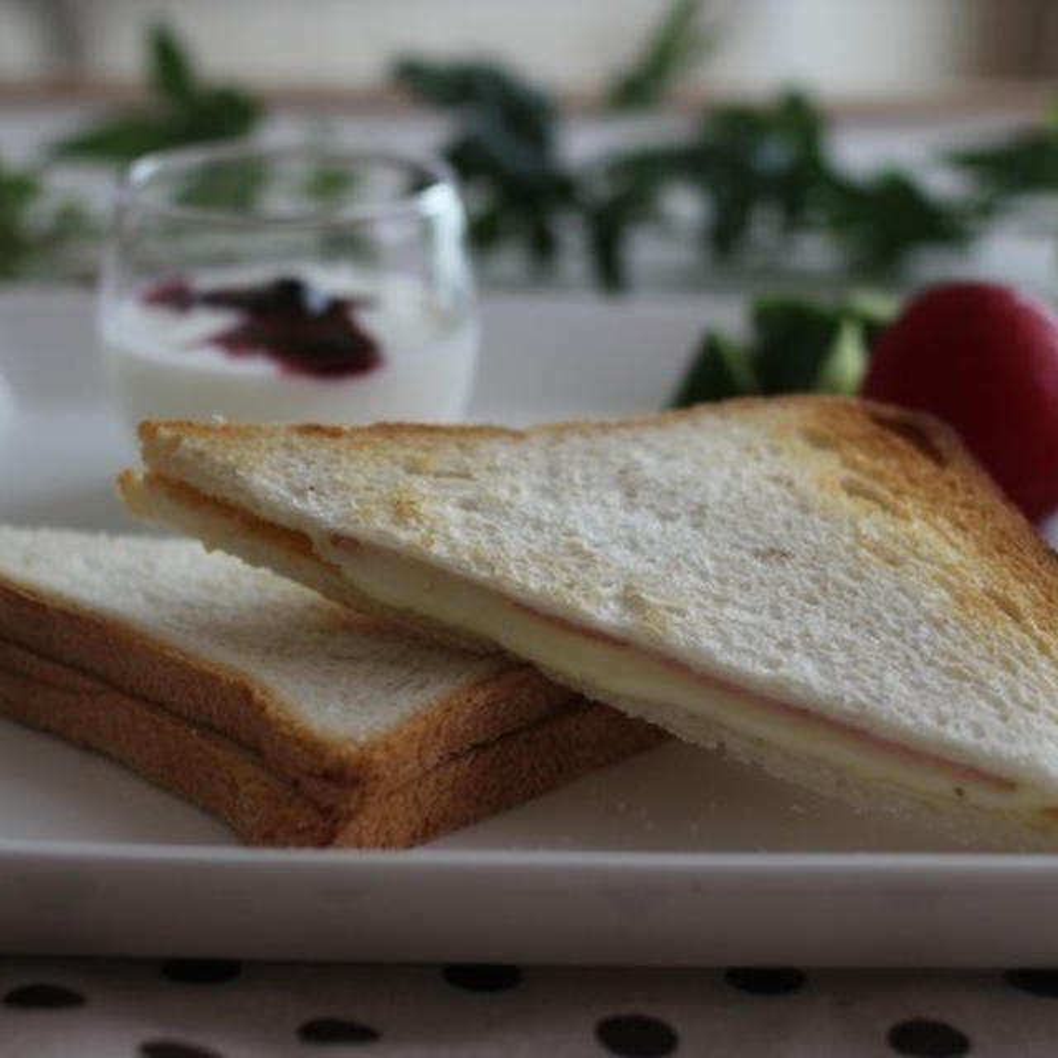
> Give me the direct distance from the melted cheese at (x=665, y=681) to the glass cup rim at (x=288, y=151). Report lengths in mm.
215 mm
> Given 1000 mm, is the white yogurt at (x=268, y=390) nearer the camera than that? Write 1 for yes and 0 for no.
1
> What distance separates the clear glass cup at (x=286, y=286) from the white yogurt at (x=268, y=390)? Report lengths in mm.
21 mm
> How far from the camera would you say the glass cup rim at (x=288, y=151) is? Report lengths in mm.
617 mm
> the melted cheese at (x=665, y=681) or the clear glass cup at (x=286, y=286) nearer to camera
the melted cheese
